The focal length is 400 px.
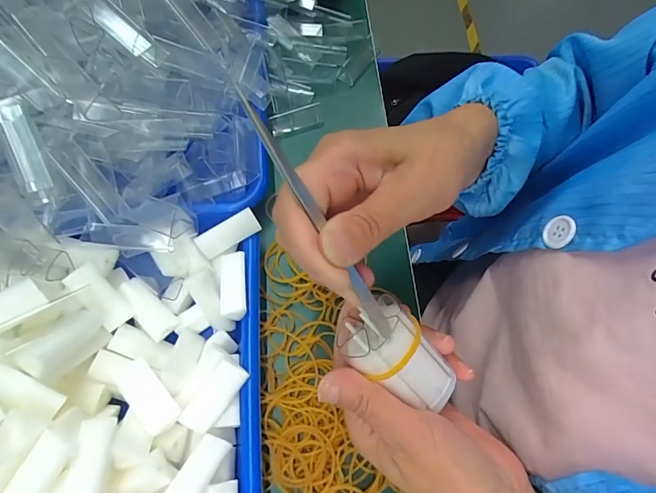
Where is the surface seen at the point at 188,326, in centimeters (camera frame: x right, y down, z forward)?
(-9.9, 5.7, 28.7)

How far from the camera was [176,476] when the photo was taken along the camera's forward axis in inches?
8.98

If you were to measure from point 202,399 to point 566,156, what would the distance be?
0.301m

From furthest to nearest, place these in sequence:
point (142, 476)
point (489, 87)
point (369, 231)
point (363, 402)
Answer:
1. point (489, 87)
2. point (142, 476)
3. point (363, 402)
4. point (369, 231)

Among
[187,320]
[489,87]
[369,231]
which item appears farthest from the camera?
[187,320]

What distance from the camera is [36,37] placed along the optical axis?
0.262m

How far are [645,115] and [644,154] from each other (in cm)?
6.1

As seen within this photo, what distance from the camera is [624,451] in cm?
18.3

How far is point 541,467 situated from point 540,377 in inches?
1.83

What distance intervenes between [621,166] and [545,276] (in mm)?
71

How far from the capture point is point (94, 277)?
263mm

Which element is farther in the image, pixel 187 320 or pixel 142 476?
pixel 187 320

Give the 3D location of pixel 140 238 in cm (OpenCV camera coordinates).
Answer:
(-13.1, -0.6, 28.2)

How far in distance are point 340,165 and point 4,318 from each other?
208mm

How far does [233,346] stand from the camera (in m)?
0.285

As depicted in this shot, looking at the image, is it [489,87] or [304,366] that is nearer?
[489,87]

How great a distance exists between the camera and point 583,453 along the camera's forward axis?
19.6 centimetres

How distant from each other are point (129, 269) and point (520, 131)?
28.4cm

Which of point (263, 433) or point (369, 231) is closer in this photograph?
point (369, 231)

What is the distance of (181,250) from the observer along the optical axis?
0.282 m

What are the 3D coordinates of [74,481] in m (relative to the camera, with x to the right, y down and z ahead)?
(-0.131, 0.121, 0.207)

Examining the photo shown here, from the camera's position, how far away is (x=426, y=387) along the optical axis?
214mm

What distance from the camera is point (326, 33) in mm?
396
